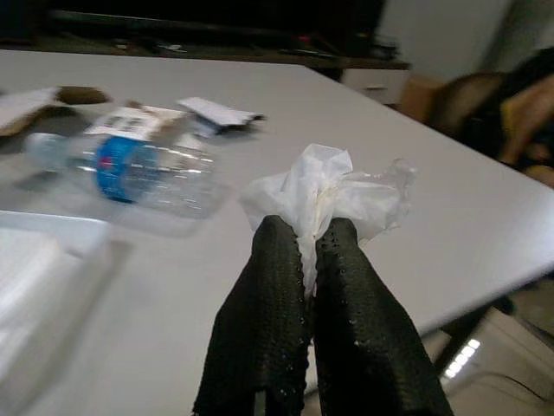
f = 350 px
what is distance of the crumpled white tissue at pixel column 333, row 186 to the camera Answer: From the lens, the crumpled white tissue at pixel column 333, row 186 is about 9.9 cm away.
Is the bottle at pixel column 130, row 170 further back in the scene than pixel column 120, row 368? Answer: Yes
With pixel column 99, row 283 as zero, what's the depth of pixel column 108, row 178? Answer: The additional distance from the camera to pixel column 108, row 178, beyond pixel column 99, row 283, is 5.3 cm.
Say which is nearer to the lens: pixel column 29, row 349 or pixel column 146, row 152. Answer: Between pixel column 29, row 349 and pixel column 146, row 152, the one closer to the camera is pixel column 29, row 349.
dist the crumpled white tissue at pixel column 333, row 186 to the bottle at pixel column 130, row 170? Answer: Taking depth into account, the crumpled white tissue at pixel column 333, row 186 and the bottle at pixel column 130, row 170 are 22.0 cm apart.
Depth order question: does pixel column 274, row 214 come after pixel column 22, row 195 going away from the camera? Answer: No
